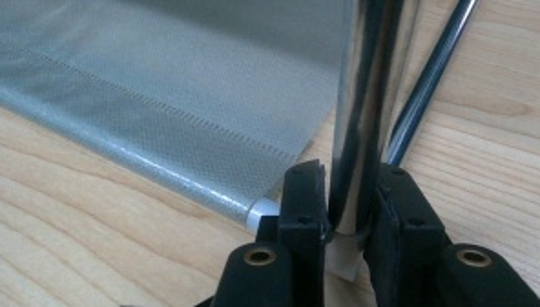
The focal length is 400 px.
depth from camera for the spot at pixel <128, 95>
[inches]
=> The spot at pixel <128, 95> sits about 6.4 inches away.
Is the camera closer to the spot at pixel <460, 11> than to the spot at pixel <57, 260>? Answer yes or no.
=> No
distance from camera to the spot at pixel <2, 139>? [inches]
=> I'd say 6.4 inches.
